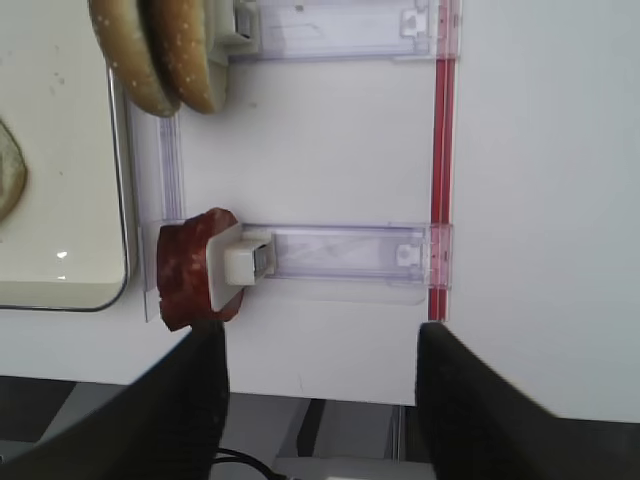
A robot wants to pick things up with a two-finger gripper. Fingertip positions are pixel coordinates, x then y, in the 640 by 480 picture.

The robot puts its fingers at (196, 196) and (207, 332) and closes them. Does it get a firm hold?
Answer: Yes

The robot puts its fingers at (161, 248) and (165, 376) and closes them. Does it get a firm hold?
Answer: No

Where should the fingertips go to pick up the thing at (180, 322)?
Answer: [[147, 268], [287, 261]]

